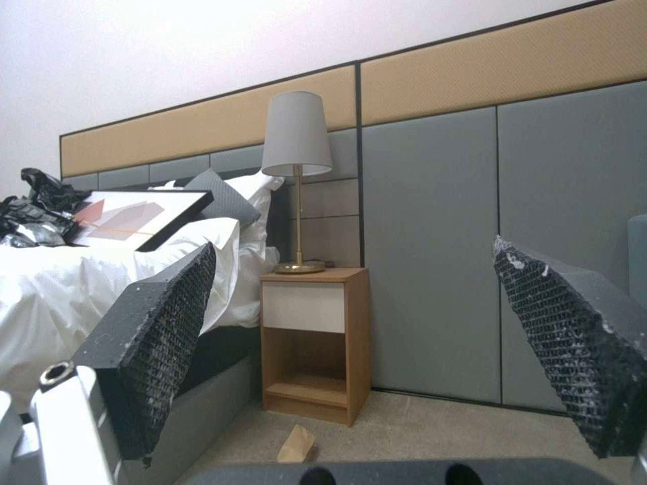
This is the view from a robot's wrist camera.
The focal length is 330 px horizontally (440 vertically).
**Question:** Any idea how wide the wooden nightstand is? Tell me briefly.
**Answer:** That'd be about 1.6 feet.

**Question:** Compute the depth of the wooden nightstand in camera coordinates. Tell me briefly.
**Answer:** Depth: 4.5 feet.

